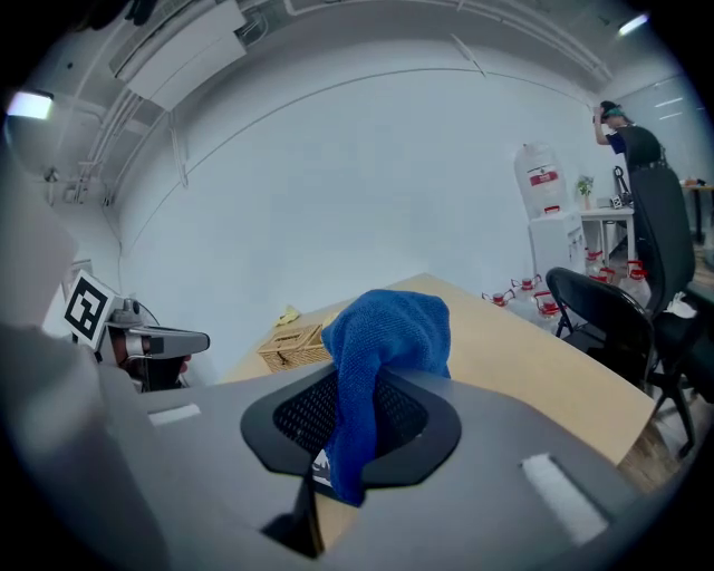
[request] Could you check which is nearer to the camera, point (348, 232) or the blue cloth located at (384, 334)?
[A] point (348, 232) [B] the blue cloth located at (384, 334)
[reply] [B] the blue cloth located at (384, 334)
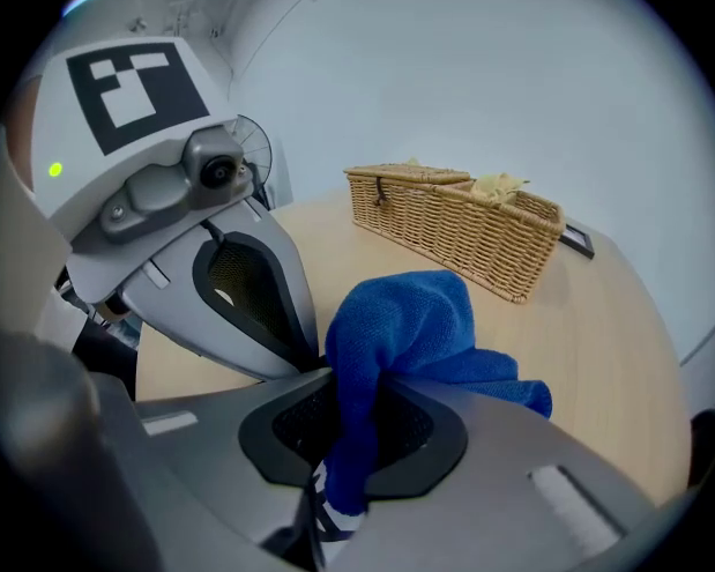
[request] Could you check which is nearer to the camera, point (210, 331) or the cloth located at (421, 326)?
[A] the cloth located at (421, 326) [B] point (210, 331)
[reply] [B] point (210, 331)
